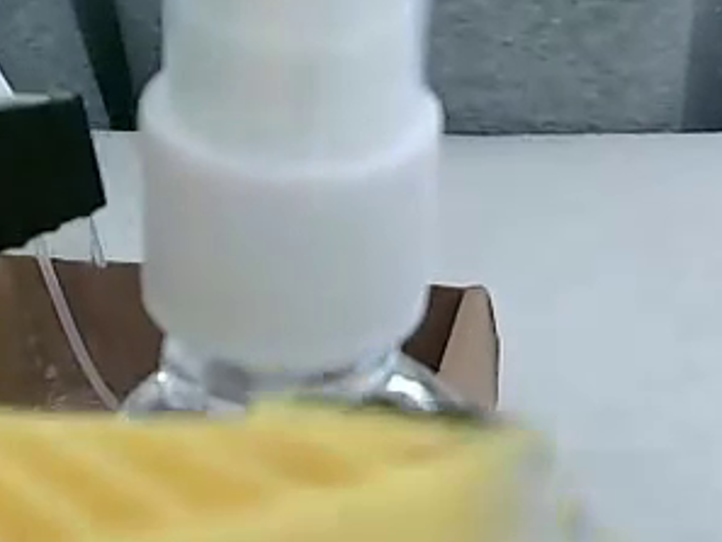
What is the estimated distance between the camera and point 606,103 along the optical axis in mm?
464

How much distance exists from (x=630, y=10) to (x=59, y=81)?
0.945 feet

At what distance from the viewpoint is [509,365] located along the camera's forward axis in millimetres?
330

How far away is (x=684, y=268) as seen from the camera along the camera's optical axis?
0.364 metres

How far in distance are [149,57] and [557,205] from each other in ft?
0.804

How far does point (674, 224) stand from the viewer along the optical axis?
38.7 centimetres

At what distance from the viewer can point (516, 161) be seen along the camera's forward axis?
0.436 meters

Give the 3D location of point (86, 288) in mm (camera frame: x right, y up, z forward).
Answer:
(-78, -5, 309)

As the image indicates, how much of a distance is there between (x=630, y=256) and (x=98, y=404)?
0.182m

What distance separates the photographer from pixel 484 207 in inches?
16.10

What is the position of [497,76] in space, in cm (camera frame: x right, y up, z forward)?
(5.7, 8.1, 46.3)

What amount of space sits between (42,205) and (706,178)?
343 mm

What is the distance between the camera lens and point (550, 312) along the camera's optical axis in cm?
35.0

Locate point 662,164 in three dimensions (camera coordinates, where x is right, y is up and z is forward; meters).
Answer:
(0.114, 0.040, 0.424)

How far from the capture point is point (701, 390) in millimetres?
314

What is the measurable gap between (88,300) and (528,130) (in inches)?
8.88

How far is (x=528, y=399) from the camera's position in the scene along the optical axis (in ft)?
1.040
